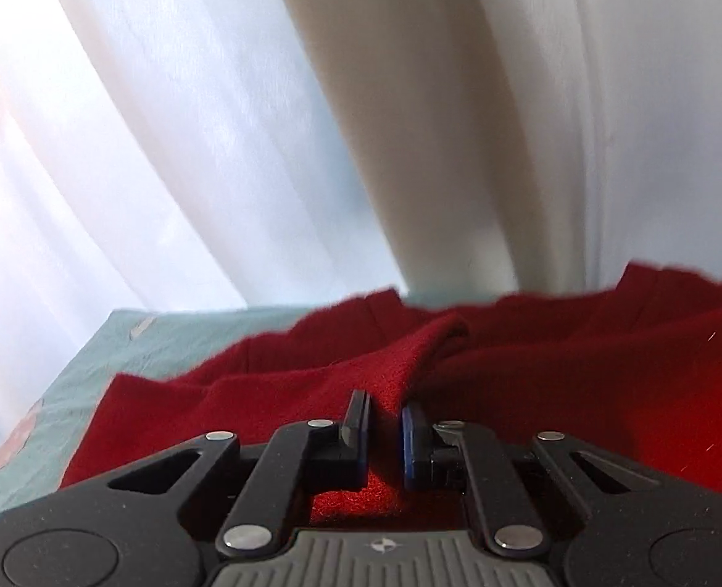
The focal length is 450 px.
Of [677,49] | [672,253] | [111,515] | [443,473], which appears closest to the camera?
[111,515]

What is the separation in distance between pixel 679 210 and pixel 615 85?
113mm

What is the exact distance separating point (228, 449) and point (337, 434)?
26mm

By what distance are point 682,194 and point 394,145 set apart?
0.764ft

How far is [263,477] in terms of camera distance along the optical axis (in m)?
0.072

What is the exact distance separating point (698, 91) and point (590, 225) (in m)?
0.145

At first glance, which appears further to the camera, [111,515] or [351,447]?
[351,447]

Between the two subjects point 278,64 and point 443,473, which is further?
point 278,64

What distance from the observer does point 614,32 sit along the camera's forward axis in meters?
0.241

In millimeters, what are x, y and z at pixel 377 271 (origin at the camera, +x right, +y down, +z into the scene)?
(16, -21, 457)

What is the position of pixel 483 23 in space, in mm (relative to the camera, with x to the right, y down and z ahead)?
(85, -192, 282)

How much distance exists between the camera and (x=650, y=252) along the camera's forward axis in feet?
1.071

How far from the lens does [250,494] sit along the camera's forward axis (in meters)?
0.067

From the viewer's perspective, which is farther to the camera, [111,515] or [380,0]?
[380,0]

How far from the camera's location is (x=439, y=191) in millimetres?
369

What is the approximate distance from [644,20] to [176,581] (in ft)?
1.152

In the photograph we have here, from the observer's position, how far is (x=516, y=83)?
0.981ft

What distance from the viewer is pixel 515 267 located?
0.391 metres

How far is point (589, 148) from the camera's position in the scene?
0.307 meters

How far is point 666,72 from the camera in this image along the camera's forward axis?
241mm

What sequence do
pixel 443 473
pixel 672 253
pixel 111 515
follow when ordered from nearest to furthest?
1. pixel 111 515
2. pixel 443 473
3. pixel 672 253

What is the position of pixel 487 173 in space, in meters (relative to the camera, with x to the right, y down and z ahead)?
(0.100, -0.096, 0.351)

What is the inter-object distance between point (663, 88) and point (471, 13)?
14.7 cm
